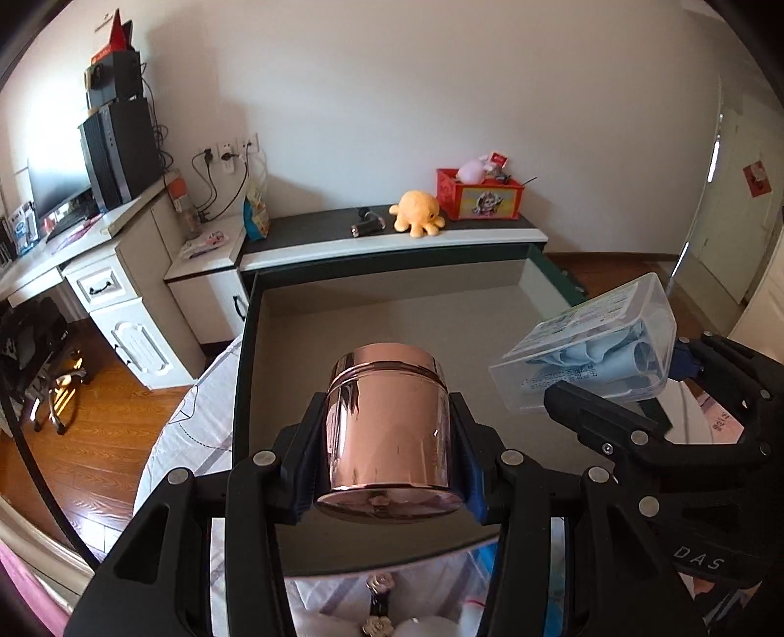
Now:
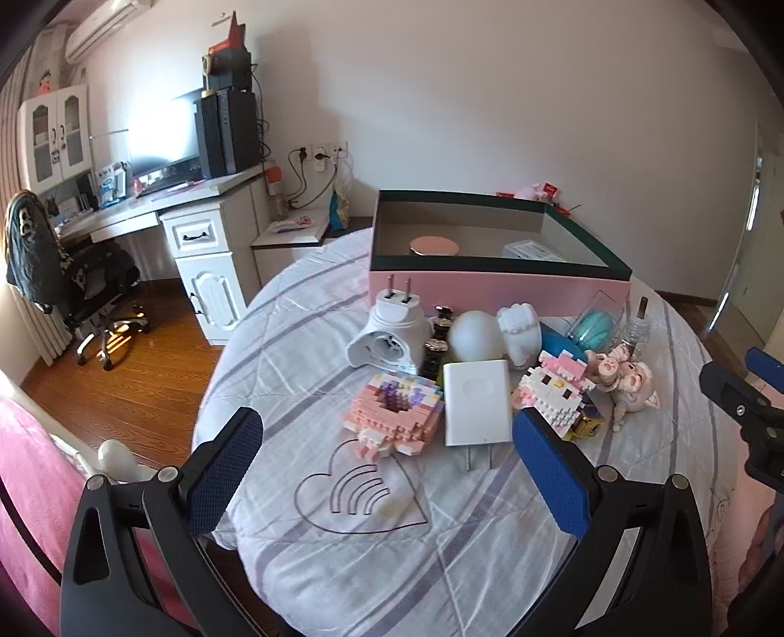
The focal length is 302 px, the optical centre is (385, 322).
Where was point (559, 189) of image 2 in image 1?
[510, 159]
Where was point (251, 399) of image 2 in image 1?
out of view
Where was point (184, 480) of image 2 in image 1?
on the gripper
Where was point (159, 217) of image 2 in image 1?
[62, 272]
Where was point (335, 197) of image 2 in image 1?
[248, 204]
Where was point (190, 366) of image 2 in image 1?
[135, 418]
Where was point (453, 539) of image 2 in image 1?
out of view
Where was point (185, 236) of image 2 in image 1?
[91, 289]
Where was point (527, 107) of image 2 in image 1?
[470, 70]
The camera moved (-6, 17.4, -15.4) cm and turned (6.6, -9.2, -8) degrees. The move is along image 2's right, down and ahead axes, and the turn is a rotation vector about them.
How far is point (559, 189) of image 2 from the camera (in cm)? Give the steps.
In image 1: (510, 159)
Lens distortion: too large to triangulate
Depth ≈ 129.0 cm
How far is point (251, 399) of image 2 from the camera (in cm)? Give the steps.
In image 1: out of view, so can't triangulate
Depth ≈ 19.3 cm
